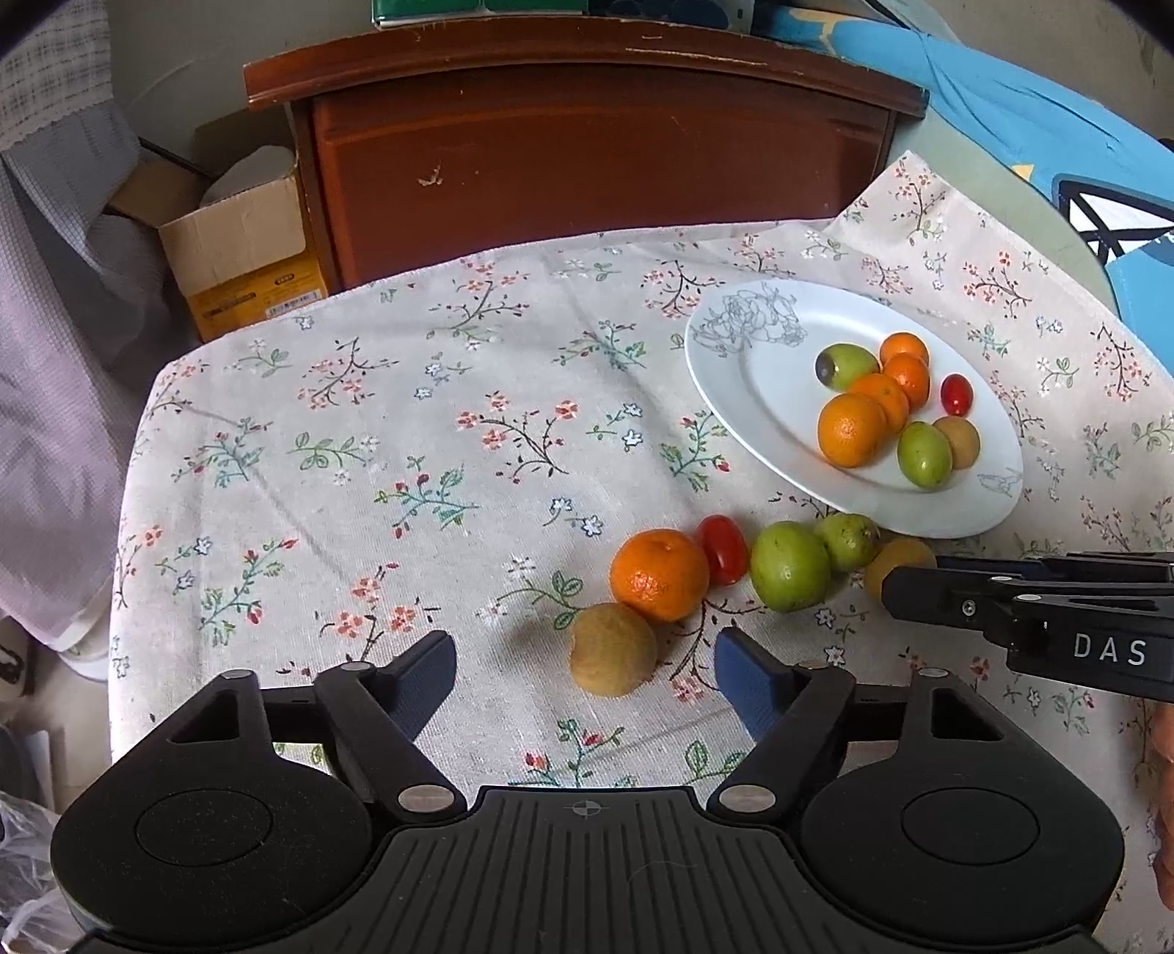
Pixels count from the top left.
- From this vantage point, how far off is the red tomato? Measure in cm.
- Approx. 19.2 centimeters
- From this vantage point, how far off is the white plate? Measure in cm.
- Approx. 26.7 centimeters
- From this vantage point, how far off is the dark wooden cabinet? Measure in cm.
- Approx. 29.8 centimeters
- From this vantage point, how far off is the cardboard box? Measure in cm.
- Approx. 34.7 centimeters
- From this vantage point, how far off is the brown kiwi? Measure in cm.
- Approx. 15.9 centimeters
- I'm wondering whether the brown kiwi is less wide than 1 centimeter.
- No
